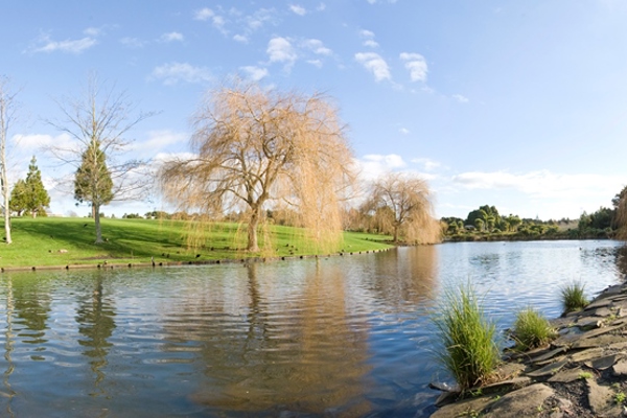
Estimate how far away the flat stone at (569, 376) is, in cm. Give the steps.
Edge pixels: (547, 380), (586, 372)
True size ≈ 40.3 cm
Size in the image = √((586 - 547)² + (380 - 372)²) = 40 px
Focal length ≈ 510 px
Distance = focal length × true size / size in the image = 510 × 40.3 / 40 = 513.8 cm
